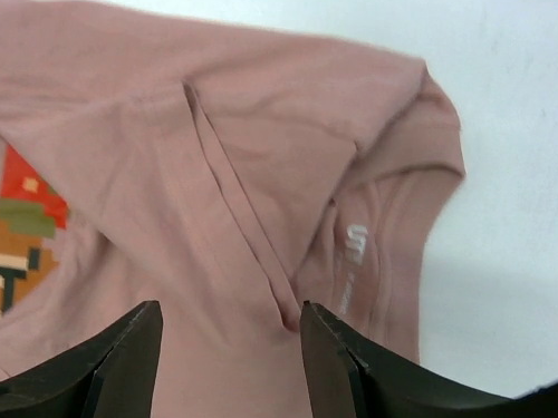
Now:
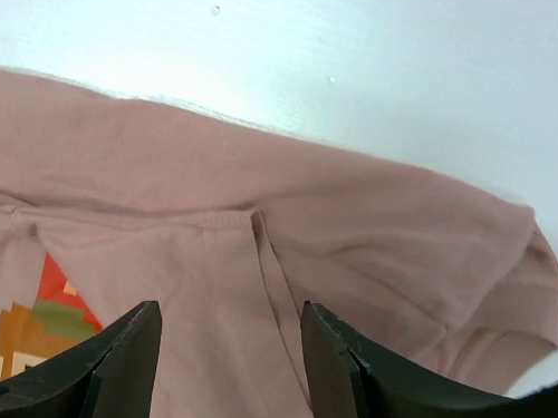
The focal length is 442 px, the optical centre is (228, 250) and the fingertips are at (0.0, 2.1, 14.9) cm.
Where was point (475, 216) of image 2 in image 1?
[375, 68]
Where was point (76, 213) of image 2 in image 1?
[30, 112]
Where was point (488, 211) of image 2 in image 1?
[385, 63]
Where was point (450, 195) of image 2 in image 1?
[352, 54]
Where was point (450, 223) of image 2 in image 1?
[355, 76]
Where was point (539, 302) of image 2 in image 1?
[440, 138]
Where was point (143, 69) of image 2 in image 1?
out of view
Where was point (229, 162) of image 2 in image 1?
[159, 46]
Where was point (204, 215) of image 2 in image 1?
[144, 96]
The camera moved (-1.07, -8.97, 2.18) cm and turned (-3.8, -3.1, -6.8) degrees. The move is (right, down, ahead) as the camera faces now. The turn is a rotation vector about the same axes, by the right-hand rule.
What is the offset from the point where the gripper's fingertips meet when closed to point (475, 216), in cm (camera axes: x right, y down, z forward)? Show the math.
In image 1: (375, 68)
Lens distortion: small
With the camera's turn undone = (375, 68) rotated by (3.8, 3.1, 6.8) degrees = (430, 50)
Shift in y = 50 - 216 = -166 px
Pixels from centre = 50 - 250 = -200 px
Depth = (focal length · move down - pixels from centre · move ahead) / shift = (442 · (-8.97) - (-200) · 2.18) / (-166) = (-3964.74 - (-436)) / (-166) = -3528.74 / (-166) = 21.3 cm
Right of the camera ≈ 12.1 cm
Down from the camera ≈ -1.6 cm
From the fingertips = (right, down, depth) - fingertips = (12.1, -1.6, 21.3) - (0.0, 2.1, 14.9) = (12.1, -3.7, 6.4) cm
Would the fingertips close on that exact spot? no
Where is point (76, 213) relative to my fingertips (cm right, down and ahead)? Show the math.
In image 1: (30, 112)
Lens distortion: small
With the camera's turn undone = (30, 112) rotated by (3.8, 3.1, 6.8) degrees = (73, 61)
Shift in y = 61 - 213 = -152 px
Pixels from centre = 61 - 250 = -189 px
Depth = (focal length · move down - pixels from centre · move ahead) / shift = (442 · (-8.97) - (-189) · 2.18) / (-152) = (-3964.74 - (-412.02)) / (-152) = -3552.72 / (-152) = 23.4 cm
Right of the camera = (x - centre x) · depth / focal length = (76 - 228) · 23.4 / 442 = -8.0 cm
Down from the camera = (y - centre y) · depth / focal length = (213 - 250) · 23.4 / 442 = -2.0 cm
From the fingertips = (right, down, depth) - fingertips = (-8.0, -2.0, 23.4) - (0.0, 2.1, 14.9) = (-8.0, -4.1, 8.5) cm
Would the fingertips close on that exact spot? no
